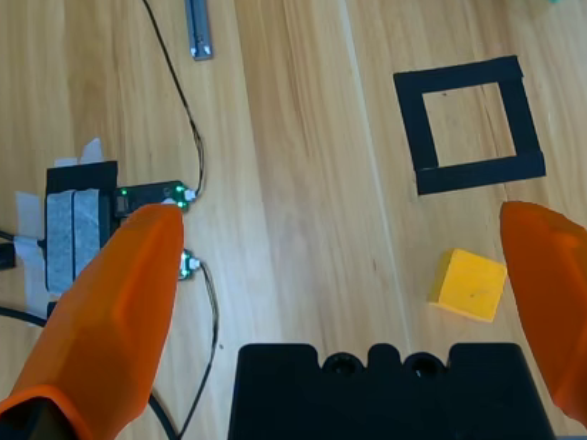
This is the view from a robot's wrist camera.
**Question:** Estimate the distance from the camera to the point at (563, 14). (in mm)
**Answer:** 442 millimeters.

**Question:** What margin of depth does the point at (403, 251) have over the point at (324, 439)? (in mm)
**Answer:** 349 millimeters.

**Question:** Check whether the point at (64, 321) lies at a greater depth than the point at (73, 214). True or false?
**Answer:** False.

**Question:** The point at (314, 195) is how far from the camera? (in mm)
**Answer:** 431 millimeters.

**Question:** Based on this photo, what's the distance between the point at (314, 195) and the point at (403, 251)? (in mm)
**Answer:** 80 millimeters.

